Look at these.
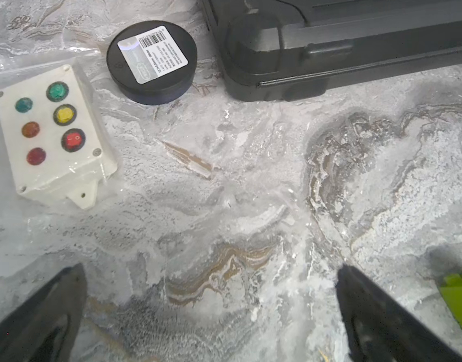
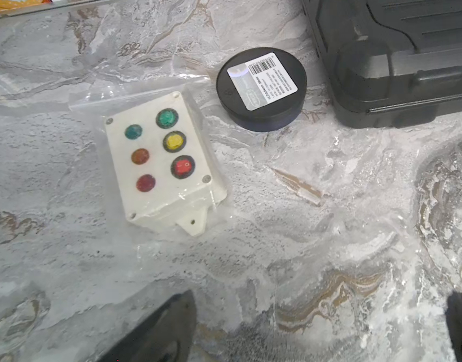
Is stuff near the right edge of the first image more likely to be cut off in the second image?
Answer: yes
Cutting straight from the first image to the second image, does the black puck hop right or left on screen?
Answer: right
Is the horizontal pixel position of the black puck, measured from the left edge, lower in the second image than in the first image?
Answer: no
